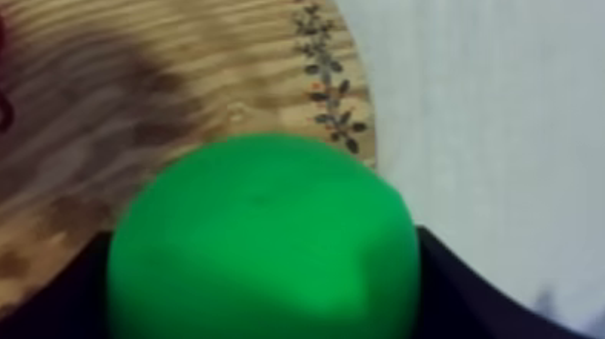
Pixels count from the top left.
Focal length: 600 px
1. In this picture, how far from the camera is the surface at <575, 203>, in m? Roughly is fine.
0.42 m
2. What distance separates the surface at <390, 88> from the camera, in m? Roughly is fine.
0.34 m
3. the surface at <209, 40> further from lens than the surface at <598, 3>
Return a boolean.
False
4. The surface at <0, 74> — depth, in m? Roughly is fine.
0.25 m
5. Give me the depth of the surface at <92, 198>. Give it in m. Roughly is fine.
0.28 m
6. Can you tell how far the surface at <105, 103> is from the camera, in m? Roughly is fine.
0.27 m
